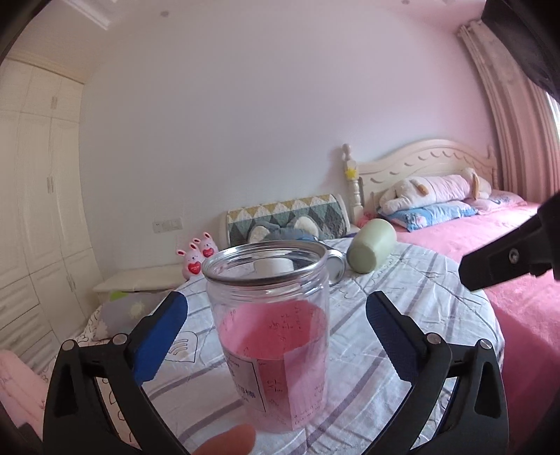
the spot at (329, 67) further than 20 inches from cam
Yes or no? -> yes
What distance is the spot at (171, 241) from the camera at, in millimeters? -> 1453
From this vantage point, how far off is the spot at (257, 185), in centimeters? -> 136.2
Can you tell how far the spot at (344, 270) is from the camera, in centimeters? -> 33.1
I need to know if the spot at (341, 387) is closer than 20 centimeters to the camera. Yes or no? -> yes
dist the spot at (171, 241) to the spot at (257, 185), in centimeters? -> 74.6
